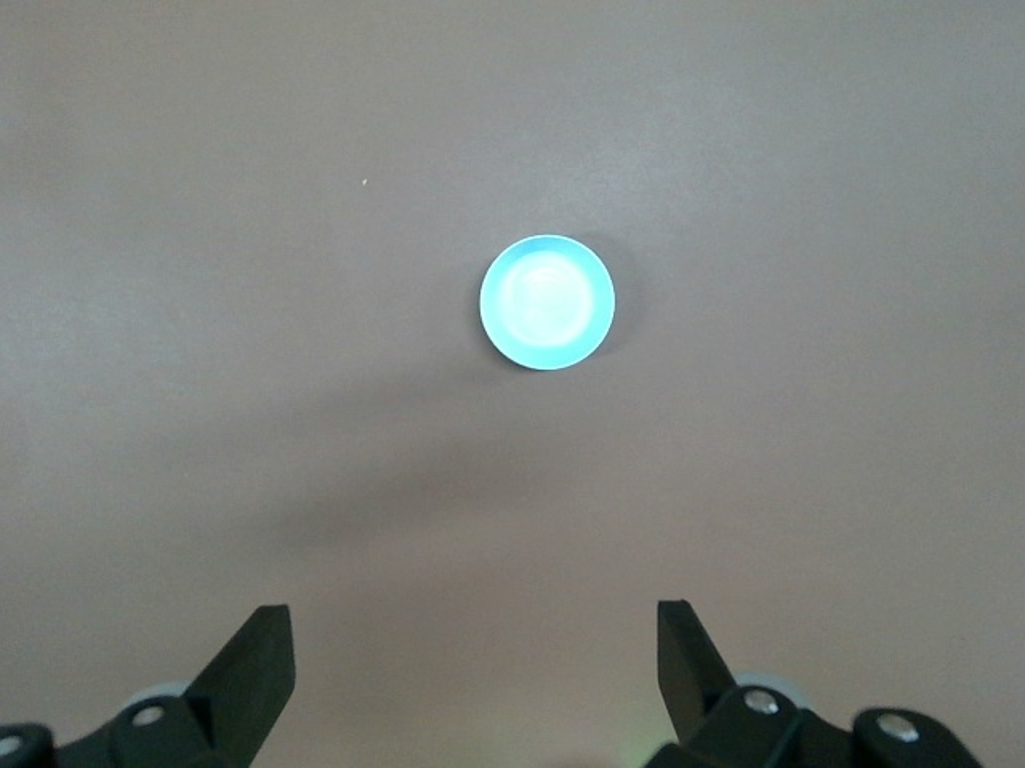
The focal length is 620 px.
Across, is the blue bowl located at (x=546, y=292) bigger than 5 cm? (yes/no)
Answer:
Yes
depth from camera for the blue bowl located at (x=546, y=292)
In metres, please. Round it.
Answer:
The blue bowl located at (x=546, y=292) sits about 0.59 m away.
